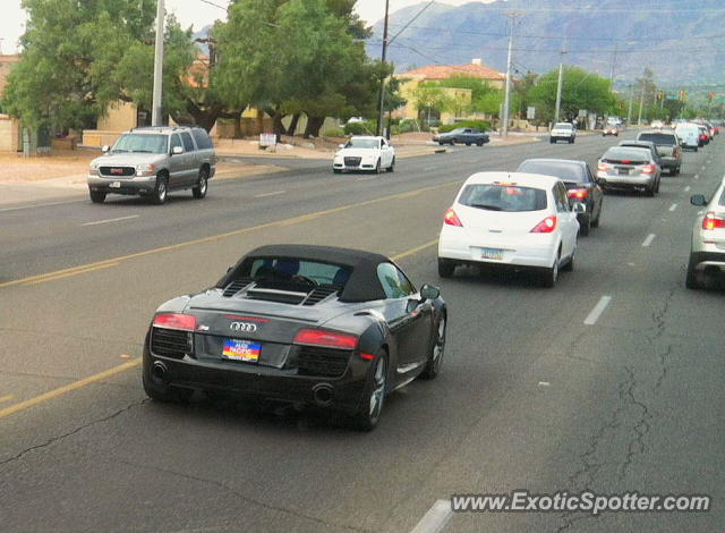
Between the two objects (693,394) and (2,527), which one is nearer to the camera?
(2,527)

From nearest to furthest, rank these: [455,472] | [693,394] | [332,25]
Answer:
1. [455,472]
2. [693,394]
3. [332,25]

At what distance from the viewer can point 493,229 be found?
55.0 ft

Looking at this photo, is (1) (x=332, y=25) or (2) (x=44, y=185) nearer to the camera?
(2) (x=44, y=185)

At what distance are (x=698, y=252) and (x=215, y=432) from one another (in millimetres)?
10262

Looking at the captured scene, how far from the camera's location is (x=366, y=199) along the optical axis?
32.9 meters

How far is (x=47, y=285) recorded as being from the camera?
14883 mm

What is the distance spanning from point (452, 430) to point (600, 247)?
14.7m

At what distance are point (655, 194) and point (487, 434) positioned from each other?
31.3 meters

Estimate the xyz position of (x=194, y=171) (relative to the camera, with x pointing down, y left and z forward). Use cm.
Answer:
(-264, 469, 3175)

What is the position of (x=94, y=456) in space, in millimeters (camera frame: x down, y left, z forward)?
(1245, 1758, 7477)

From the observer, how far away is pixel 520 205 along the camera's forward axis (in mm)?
16953

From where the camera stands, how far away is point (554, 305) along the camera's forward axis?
50.0 ft

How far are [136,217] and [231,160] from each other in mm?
28524

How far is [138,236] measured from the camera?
21406mm

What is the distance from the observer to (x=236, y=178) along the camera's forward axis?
42938 mm

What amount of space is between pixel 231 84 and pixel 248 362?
43678 mm

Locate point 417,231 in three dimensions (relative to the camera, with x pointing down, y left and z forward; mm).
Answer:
(-735, -1169, 24250)

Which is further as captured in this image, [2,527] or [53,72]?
[53,72]

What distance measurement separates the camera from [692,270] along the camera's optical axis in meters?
16.9

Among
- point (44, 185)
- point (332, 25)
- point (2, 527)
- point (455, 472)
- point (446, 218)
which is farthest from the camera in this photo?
point (332, 25)

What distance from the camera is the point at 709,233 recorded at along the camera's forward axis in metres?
16.3

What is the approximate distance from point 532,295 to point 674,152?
3582cm
